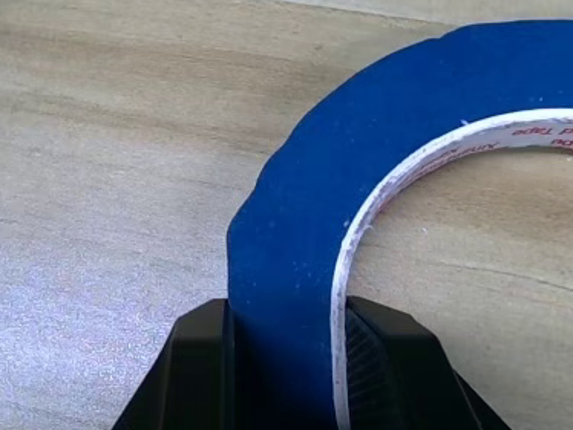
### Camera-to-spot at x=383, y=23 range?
125 mm.

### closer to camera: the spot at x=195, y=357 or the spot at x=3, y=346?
The spot at x=195, y=357.

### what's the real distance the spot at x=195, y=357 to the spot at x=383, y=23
81 mm.

